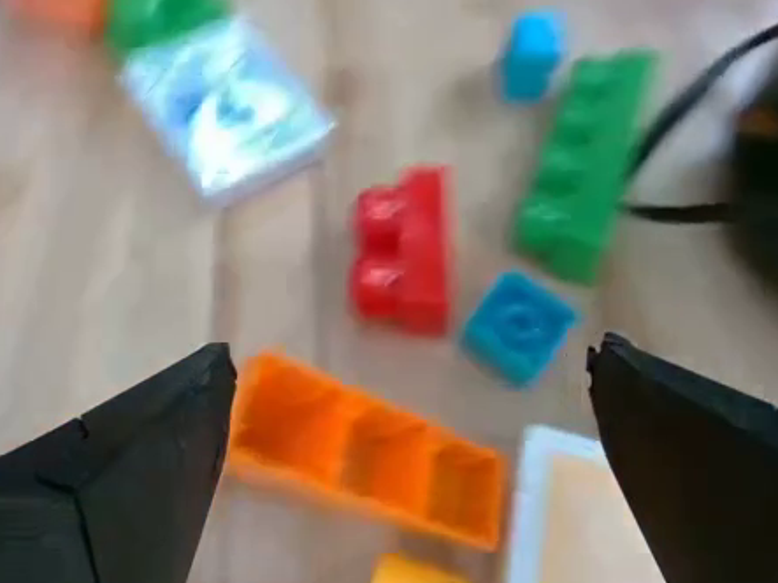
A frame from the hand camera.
Query: Check the distance from my fingertips to the long green brick at pixel (571,202). I need it in centimeters. Just the number.
Result: 15.5
Query: how far forward along the approach axis is the small blue brick at pixel (520,322) relative to the finger tips
I need it in centimeters. Just the number.
Result: 10.3
Query: In image terms, is the small blue brick at pixel (520,322) left of the end effector? (Y/N)
Result: N
